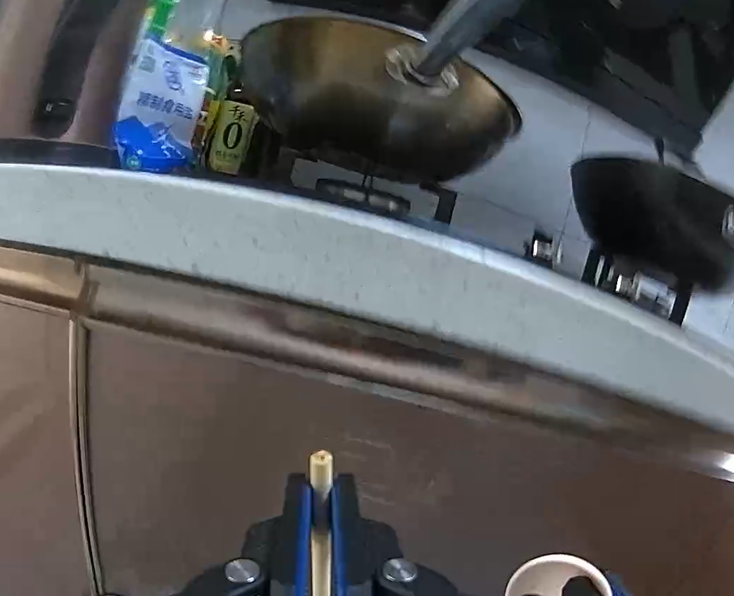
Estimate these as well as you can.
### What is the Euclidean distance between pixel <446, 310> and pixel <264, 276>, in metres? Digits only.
0.09

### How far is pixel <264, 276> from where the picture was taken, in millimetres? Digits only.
200

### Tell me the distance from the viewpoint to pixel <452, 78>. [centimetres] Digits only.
33

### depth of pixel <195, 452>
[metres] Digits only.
0.22

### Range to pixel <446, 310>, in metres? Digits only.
0.21

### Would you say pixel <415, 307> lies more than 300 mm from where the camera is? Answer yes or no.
No.

